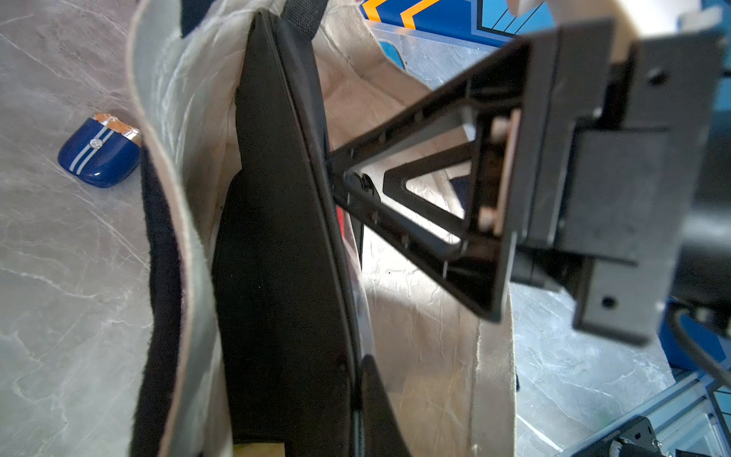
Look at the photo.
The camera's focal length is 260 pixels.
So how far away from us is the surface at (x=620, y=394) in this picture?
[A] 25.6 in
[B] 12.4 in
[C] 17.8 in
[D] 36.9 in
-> C
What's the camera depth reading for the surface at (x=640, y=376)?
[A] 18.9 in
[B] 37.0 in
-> A
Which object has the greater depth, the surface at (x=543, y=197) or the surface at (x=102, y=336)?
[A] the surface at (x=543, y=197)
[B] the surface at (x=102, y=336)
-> B
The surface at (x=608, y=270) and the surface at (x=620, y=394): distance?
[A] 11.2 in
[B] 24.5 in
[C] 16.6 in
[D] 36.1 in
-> B
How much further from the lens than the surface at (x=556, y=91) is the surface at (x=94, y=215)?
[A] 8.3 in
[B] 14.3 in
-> A
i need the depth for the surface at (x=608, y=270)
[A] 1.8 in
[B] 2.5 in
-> B
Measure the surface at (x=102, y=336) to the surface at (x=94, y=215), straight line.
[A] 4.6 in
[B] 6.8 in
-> A
